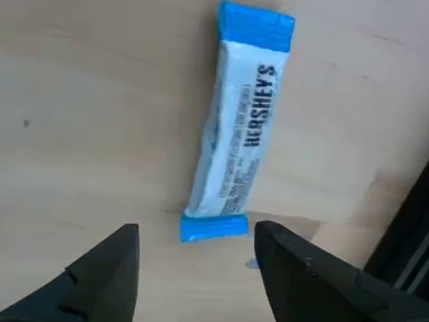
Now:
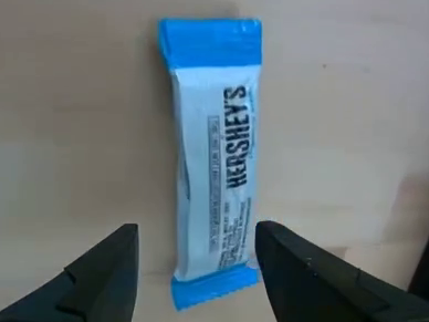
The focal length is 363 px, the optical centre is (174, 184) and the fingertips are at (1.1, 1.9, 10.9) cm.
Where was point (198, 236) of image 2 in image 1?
[213, 181]
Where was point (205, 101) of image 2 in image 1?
[243, 71]
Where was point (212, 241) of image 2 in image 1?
[223, 187]
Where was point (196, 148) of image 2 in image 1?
[228, 107]
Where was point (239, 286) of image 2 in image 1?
[234, 232]
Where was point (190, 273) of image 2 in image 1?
[199, 211]
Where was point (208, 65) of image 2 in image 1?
[250, 44]
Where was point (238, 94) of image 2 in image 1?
[268, 72]
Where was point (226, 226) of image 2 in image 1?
[236, 177]
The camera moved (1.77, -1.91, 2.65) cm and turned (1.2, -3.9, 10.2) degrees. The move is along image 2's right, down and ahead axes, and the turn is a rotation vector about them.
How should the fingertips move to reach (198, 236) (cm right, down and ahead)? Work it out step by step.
Match in image 1: (213, 181)
Lens distortion: small
With the camera's turn undone = (213, 181) rotated by (-1.2, 3.9, -10.2) degrees = (238, 179)
Disparity in y = 179 - 236 = -57 px
Pixels from centre = 179 - 184 = -5 px
Depth = (focal length * move down - pixels from centre * move ahead) / disparity = (363 * (-1.91) - (-5) * 2.65) / (-57) = (-693.33 - (-13.25)) / (-57) = -680.08 / (-57) = 11.9 cm
Right of the camera = (x - centre x) * depth / focal length = (198 - 174) * 11.9 / 363 = 0.8 cm
Down from the camera = (y - centre y) * depth / focal length = (236 - 184) * 11.9 / 363 = 1.7 cm
From the fingertips = (right, down, depth) - fingertips = (0.8, 1.7, 11.9) - (1.1, 1.9, 10.9) = (-0.3, -0.2, 1.0) cm
Between the fingers? maybe
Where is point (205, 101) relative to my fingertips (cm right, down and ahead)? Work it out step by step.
Match in image 1: (243, 71)
Lens distortion: small
With the camera's turn undone = (243, 71) rotated by (-1.2, 3.9, -10.2) degrees = (248, 65)
Disparity in x = 248 - 205 = 43 px
Pixels from centre = 248 - 174 = 74 px
Depth = (focal length * move right - pixels from centre * move ahead) / disparity = (363 * 1.77 - 74 * 2.65) / 43 = (642.51 - 196.1) / 43 = 446.41 / 43 = 10.4 cm
Right of the camera = (x - centre x) * depth / focal length = (205 - 174) * 10.4 / 363 = 0.9 cm
Down from the camera = (y - centre y) * depth / focal length = (101 - 184) * 10.4 / 363 = -2.4 cm
From the fingertips = (right, down, depth) - fingertips = (0.9, -2.4, 10.4) - (1.1, 1.9, 10.9) = (-0.2, -4.3, -0.5) cm
Between the fingers? no
